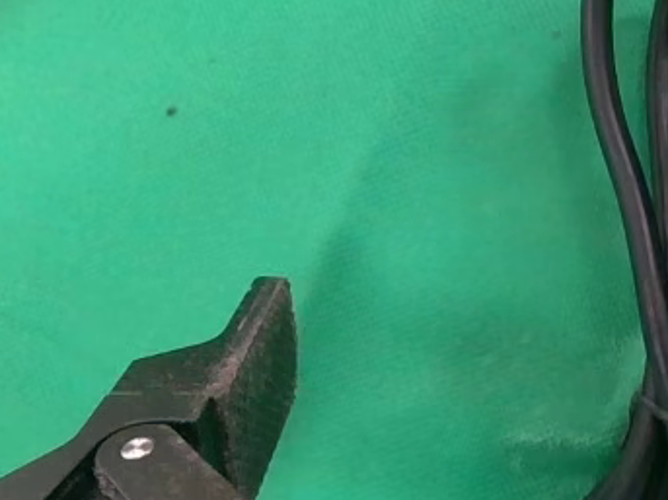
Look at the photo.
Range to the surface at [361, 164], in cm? roughly 18cm
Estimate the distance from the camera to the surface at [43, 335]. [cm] roughly 21cm
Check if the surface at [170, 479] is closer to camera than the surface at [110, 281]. yes
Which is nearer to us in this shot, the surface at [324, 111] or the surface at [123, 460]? the surface at [123, 460]
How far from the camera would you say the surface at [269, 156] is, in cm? roughly 19cm
